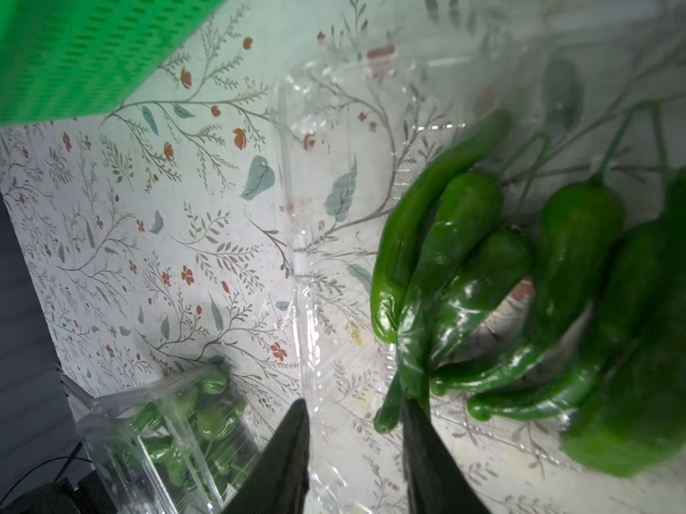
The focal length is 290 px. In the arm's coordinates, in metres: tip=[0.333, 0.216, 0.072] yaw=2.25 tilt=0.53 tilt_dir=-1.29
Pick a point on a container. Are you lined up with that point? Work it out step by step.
Container: at (169, 437)
Spot straight below the gripper: (393, 365)
Offset right in the image ≈ -0.173 m
Offset up in the image ≈ -0.111 m
Image right, in the arm's axes = (cos(yaw), sin(yaw)) = (cos(2.25), sin(2.25)) = (-0.628, 0.778)
Image up, in the arm's axes = (-sin(yaw), cos(yaw)) = (-0.778, -0.628)
Move = offset right × image right + offset up × image up = -0.173 × (-0.628, 0.778) + (-0.111) × (-0.778, -0.628) = (0.195, -0.065) m
Goal = tip + move = (0.333, 0.216) + (0.195, -0.065) = (0.528, 0.151) m
Distance to move = √(0.195² + (-0.065)²) = 0.206 m
Lined up (within 0.02 m)? 0.206 ≥ 0.02, so no
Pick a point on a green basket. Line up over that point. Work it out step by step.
Green basket: at (63, 58)
Spot straight below the gripper: (393, 365)
Offset right in the image ≈ -0.167 m
Offset up in the image ≈ 0.122 m
Image right, in the arm's axes = (cos(yaw), sin(yaw)) = (cos(2.25), sin(2.25)) = (-0.628, 0.778)
Image up, in the arm's axes = (-sin(yaw), cos(yaw)) = (-0.778, -0.628)
Move = offset right × image right + offset up × image up = -0.167 × (-0.628, 0.778) + 0.122 × (-0.778, -0.628) = (0.010, -0.207) m
Goal = tip + move = (0.333, 0.216) + (0.010, -0.207) = (0.343, 0.009) m
Distance to move = √(0.010² + (-0.207)²) = 0.207 m
Lined up before the move (within 0.02 m)? 0.207 ≥ 0.02, so no
